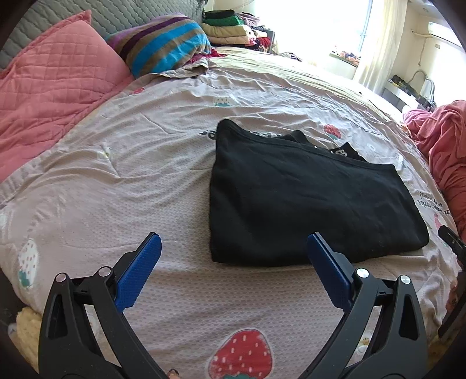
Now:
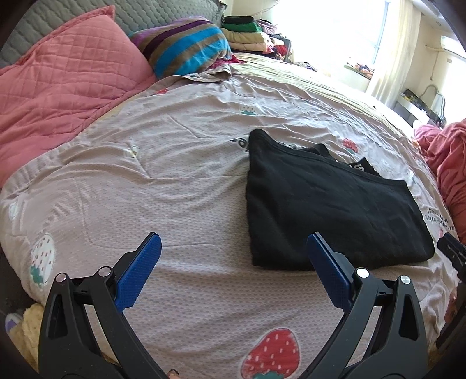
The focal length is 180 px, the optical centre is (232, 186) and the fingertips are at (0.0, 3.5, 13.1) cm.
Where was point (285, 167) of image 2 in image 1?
[255, 157]
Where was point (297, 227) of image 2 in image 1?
[264, 219]
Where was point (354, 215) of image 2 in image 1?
[333, 204]
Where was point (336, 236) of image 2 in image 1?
[311, 227]
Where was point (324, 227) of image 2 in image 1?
[296, 217]
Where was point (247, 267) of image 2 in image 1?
[209, 263]
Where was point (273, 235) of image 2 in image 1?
[235, 229]
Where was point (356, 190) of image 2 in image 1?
[337, 176]
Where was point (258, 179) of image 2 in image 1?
[221, 170]
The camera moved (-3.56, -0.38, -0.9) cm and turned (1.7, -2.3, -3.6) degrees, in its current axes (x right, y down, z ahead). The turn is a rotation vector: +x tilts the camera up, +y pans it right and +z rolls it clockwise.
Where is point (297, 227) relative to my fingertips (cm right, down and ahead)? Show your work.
Match in image 1: (264, 219)
Lens distortion: too large to triangulate
Estimated depth ≈ 18.7 cm
Right of the camera ≈ 7.2 cm
Down from the camera ≈ 4.6 cm
Offset = (right, down, depth) - fingertips = (7.2, 4.6, 18.7) - (0.0, 3.5, 13.1) = (7.2, 1.1, 5.6) cm
Would the fingertips close on that exact spot? no
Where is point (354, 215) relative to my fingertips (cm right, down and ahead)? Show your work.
Match in image 1: (333, 204)
Lens distortion: too large to triangulate
Estimated depth ≈ 20.9 cm
Right of the camera ≈ 17.3 cm
Down from the camera ≈ 4.2 cm
Offset = (right, down, depth) - fingertips = (17.3, 4.2, 20.9) - (0.0, 3.5, 13.1) = (17.3, 0.7, 7.8) cm
Would the fingertips close on that exact spot? no
